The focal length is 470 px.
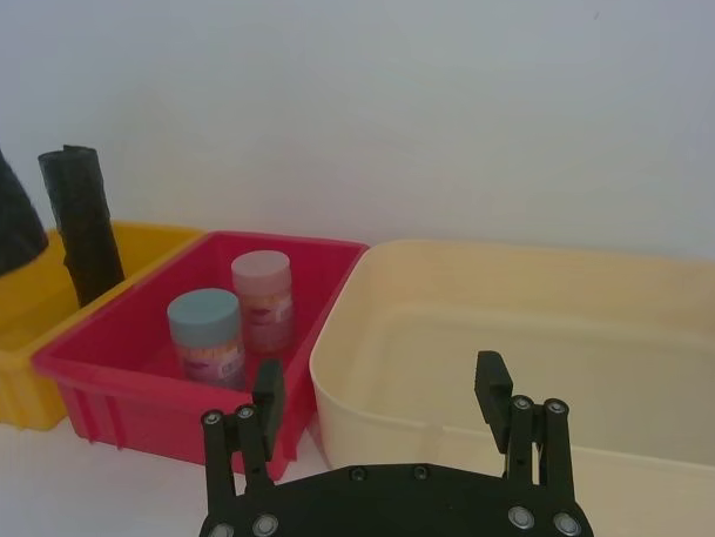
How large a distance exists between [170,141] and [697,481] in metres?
0.565

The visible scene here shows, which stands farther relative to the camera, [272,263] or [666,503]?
[272,263]

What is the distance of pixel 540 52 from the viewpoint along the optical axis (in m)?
0.420

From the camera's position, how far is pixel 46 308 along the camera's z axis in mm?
486

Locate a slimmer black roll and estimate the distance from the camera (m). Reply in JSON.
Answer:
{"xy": [86, 222], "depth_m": 0.434}

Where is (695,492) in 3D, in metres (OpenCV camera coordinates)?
(0.160, 0.106, 0.218)

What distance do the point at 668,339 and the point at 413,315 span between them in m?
0.238

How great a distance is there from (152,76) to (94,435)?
0.391 metres

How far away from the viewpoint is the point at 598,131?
43.7 cm

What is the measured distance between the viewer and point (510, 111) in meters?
0.447

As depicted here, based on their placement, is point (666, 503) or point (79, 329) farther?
point (79, 329)

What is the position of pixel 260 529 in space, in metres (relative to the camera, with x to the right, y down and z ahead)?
(-0.021, 0.056, 0.100)

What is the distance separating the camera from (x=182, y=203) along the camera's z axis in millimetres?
582

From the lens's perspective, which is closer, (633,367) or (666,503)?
(666,503)

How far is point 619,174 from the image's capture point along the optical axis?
1.471 feet

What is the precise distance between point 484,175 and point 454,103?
0.079 m

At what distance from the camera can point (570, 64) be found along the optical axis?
0.418 m

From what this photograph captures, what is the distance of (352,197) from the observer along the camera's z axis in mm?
524
